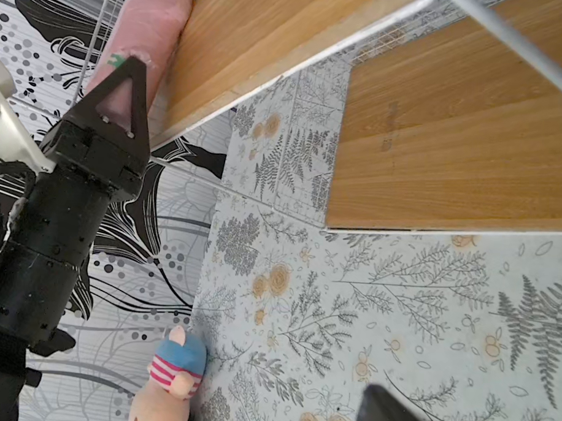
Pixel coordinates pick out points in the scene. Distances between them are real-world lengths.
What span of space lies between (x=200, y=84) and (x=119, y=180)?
0.267ft

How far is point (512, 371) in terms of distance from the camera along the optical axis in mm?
343

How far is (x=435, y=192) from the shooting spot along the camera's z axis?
40.7 centimetres

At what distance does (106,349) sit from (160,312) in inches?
4.45

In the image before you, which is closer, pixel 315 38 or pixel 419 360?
pixel 315 38

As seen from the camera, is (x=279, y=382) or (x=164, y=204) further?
(x=164, y=204)

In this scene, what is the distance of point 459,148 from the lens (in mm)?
399

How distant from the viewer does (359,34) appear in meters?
0.159

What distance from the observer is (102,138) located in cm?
25.9

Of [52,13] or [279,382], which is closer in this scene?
[279,382]

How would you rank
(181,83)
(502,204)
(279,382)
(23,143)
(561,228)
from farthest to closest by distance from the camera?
(279,382) → (502,204) → (561,228) → (181,83) → (23,143)

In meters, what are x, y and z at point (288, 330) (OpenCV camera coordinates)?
(0.003, 0.131, 0.519)

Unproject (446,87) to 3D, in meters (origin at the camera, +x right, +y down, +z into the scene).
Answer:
(0.143, -0.106, 0.422)

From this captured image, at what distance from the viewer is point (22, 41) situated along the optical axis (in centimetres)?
59.4

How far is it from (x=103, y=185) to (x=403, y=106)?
1.038 feet

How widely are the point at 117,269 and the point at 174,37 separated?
480mm

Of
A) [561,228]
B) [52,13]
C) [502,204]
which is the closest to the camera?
[561,228]

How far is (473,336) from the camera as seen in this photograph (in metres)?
0.367

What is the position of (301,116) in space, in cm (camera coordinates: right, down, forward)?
(2.5, -12.6, 61.0)

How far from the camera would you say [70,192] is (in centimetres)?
25.4

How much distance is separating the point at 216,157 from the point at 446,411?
0.565m

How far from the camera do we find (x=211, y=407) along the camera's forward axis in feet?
1.965

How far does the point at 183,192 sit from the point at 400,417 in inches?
28.22
